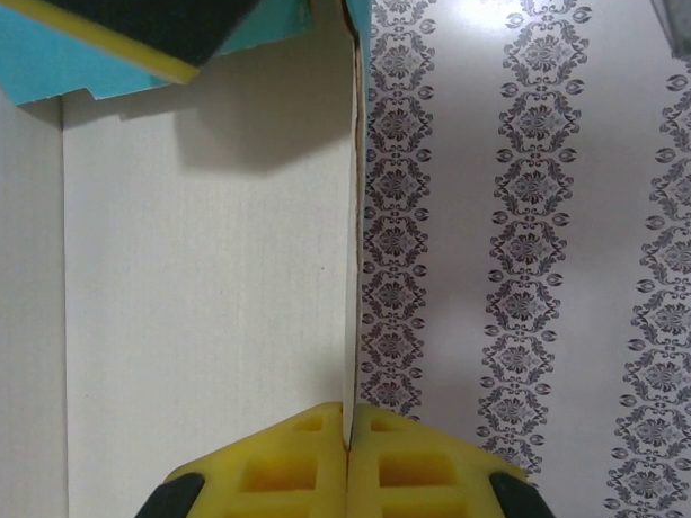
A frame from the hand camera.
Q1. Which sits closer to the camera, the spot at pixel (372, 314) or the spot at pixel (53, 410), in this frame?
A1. The spot at pixel (53, 410)

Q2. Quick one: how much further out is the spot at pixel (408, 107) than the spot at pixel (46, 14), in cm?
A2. 37.8 cm

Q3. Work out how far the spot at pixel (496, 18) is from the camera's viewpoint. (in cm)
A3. 40.5 cm

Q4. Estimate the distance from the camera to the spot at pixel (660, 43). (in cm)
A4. 37.8 cm

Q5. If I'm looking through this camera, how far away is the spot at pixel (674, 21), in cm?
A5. 37.3 cm

